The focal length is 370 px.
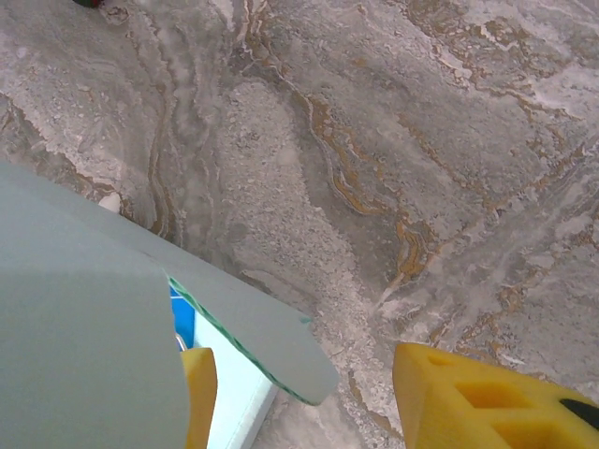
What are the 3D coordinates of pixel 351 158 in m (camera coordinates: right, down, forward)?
(0.030, -0.039, 0.214)

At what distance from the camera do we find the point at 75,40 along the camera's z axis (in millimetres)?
294

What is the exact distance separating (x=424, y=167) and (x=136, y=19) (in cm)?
24.9

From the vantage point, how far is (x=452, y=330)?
0.180 metres

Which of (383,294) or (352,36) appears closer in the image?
(383,294)

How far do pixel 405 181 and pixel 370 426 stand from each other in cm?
12.9

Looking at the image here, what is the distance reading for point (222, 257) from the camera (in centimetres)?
21.9

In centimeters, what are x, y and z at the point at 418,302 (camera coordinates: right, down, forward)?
(6.1, 4.0, 18.7)

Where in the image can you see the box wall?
[76, 310]

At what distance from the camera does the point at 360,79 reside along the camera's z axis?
22.4 centimetres

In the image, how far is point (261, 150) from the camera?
230 mm

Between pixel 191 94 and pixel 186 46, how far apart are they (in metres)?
0.041

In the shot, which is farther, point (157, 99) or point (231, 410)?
point (157, 99)

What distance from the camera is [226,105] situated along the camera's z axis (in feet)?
0.799

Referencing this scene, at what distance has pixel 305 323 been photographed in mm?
199

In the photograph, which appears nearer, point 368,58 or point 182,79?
point 368,58

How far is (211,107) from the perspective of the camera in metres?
0.246
